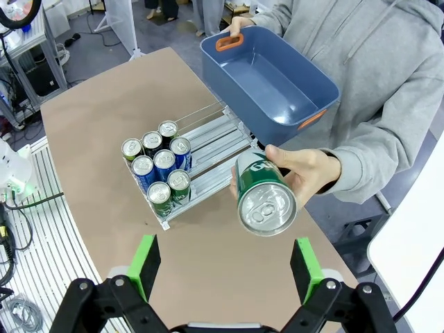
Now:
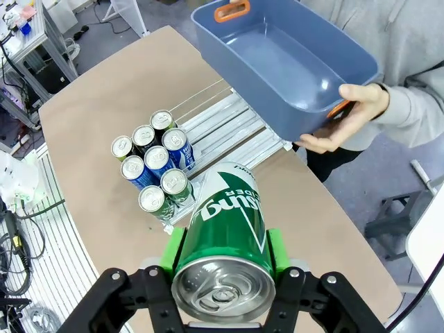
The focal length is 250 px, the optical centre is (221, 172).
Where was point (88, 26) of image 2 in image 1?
[80, 35]
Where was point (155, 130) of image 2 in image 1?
[162, 137]
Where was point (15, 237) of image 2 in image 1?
[2, 227]
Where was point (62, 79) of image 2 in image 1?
[51, 83]
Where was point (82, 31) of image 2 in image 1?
[73, 38]
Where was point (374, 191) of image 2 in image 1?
[338, 216]
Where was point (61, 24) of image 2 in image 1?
[54, 28]
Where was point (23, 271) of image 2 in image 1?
[6, 262]
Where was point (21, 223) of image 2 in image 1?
[8, 214]
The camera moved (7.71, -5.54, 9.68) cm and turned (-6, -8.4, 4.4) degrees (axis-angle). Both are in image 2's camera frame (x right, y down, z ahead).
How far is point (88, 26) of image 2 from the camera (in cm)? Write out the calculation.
Same point in image 1: (80, 35)
Lens distortion: too large to triangulate
Estimated depth ≈ 213.7 cm
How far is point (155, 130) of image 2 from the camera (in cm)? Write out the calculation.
Same point in image 1: (162, 137)
Lens distortion: small
With the camera's turn undone = (162, 137) rotated by (6, 8.4, -4.4) degrees = (195, 114)
Disparity in x = 195 - 155 = 40 px
Pixels from centre = 195 - 221 = -26 px
Depth = (focal length * move right - pixels from centre * move ahead) / disparity = (250 * 7.71 - (-26) * 9.68) / 40 = (1927.5 - (-251.68)) / 40 = 2179.18 / 40 = 54.5 cm
